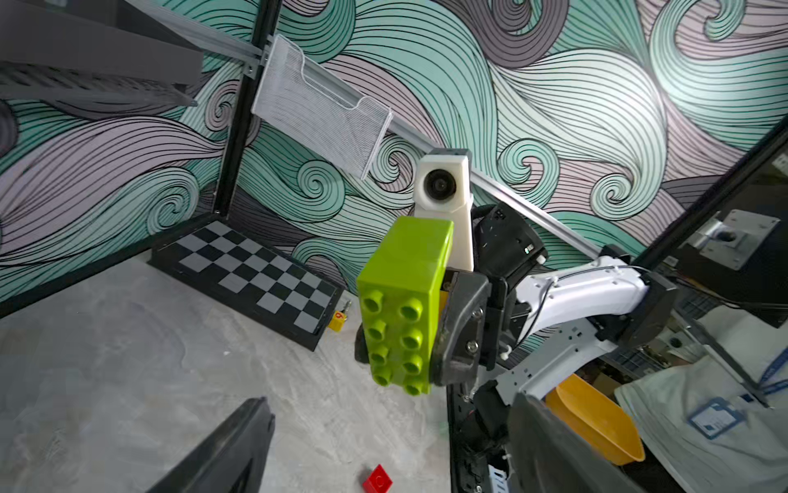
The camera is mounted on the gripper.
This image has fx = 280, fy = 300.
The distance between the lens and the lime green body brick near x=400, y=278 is 0.121 m.
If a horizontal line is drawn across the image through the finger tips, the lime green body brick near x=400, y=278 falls above it.
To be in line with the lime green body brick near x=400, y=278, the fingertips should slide 0.005 m right.
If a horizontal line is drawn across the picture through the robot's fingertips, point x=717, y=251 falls above it.
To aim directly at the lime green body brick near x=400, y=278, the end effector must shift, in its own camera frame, up.
